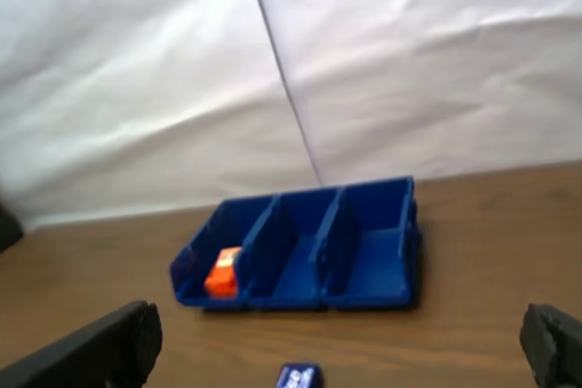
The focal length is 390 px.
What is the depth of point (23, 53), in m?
0.744
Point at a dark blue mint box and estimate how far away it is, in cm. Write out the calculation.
Position in the image: (301, 379)
Edge pixels: (278, 379), (322, 379)
Size in the image = 322 − 278 = 44 px
Actual size ≈ 4.1 cm
Distance = focal length × actual size ÷ size in the image = 390 × 4.1 ÷ 44 = 36.3 cm
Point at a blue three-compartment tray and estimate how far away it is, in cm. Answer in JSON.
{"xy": [329, 239], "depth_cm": 45.4}
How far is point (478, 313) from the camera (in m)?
0.396
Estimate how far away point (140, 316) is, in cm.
8.7
